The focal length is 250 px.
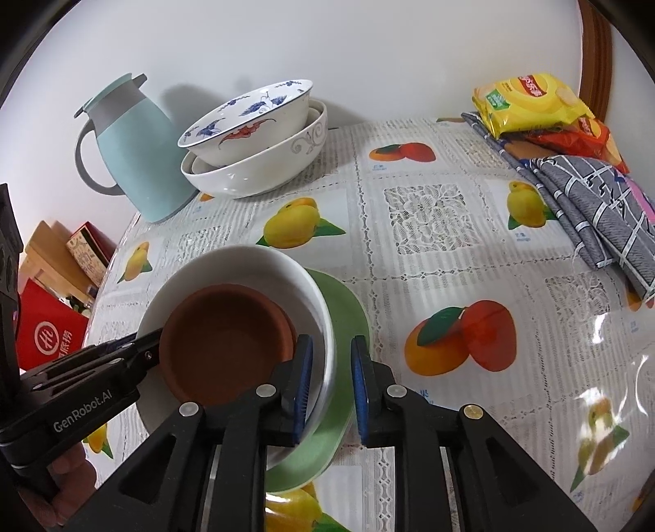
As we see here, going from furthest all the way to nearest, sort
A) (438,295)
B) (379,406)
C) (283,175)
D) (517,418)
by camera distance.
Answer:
(283,175) → (438,295) → (517,418) → (379,406)

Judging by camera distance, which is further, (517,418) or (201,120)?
(201,120)

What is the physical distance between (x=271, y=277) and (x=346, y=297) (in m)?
0.044

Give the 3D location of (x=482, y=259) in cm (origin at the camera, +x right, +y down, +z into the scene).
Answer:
(12.3, -1.6, 18.1)

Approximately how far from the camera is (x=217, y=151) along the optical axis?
0.708ft

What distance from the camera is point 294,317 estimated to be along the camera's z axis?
13.0 cm

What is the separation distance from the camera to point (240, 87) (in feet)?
0.957

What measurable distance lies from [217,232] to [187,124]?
25.5 cm

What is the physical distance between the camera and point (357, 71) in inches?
11.29

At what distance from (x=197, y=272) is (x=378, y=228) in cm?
15.0

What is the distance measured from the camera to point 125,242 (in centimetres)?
32.2

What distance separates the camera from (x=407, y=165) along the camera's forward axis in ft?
0.856

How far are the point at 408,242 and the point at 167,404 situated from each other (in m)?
0.211

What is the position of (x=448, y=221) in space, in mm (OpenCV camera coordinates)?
(105, -52, 208)

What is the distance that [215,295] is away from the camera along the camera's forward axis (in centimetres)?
12.7

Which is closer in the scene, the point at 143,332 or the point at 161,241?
the point at 143,332

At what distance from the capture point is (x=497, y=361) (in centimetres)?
13.7
